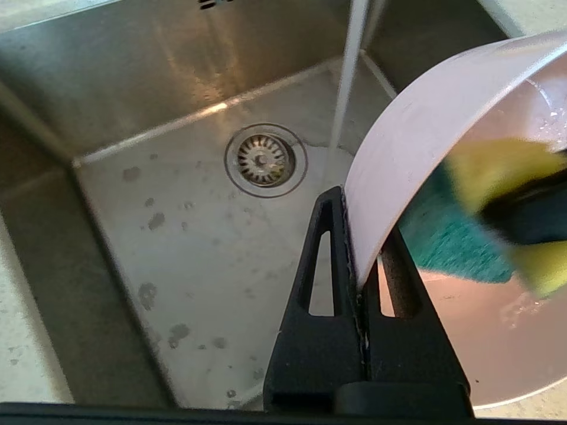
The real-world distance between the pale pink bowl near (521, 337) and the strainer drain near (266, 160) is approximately seventeen inches.
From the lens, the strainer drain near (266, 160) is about twenty-two inches away.
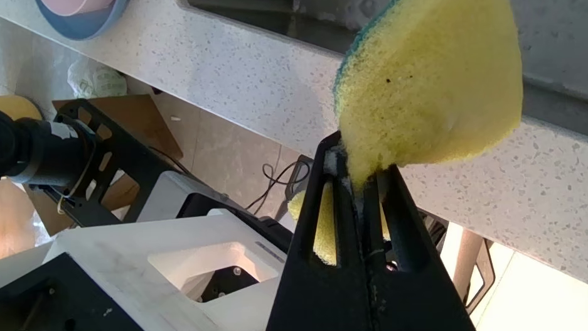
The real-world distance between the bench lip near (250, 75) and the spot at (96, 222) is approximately thirteen inches.
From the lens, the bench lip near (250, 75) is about sixteen inches away.
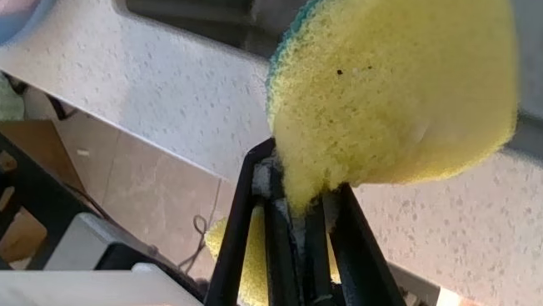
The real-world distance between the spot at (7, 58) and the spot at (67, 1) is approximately four inches.
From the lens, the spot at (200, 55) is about eighteen inches away.
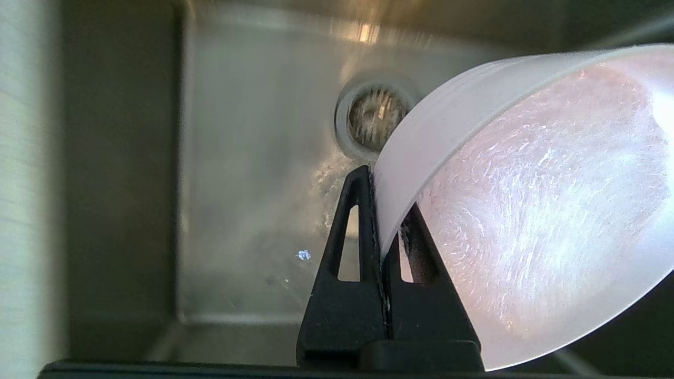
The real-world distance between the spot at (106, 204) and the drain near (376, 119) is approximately twelve inches.
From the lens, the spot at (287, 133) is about seventeen inches away.
